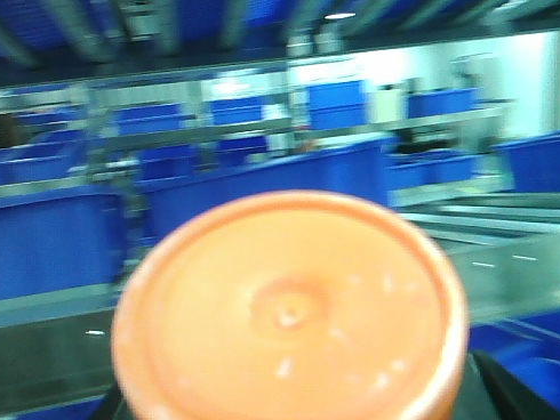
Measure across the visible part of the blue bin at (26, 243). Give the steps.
True size ~ 14.9 cm
Edges: (20, 196), (34, 294)
Size in pixels = sqrt((34 - 20)**2 + (294 - 196)**2) = 99 px
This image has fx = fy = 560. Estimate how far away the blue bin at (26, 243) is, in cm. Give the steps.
Distance = focal length * true size / size in pixels = 560 * 14.9 / 99 = 84.3 cm
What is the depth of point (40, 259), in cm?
84.6
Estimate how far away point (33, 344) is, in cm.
69.8
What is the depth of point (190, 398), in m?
0.075
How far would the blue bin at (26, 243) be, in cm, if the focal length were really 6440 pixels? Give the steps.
Distance = focal length * true size / size in pixels = 6440 * 14.9 / 99 = 969.3 cm
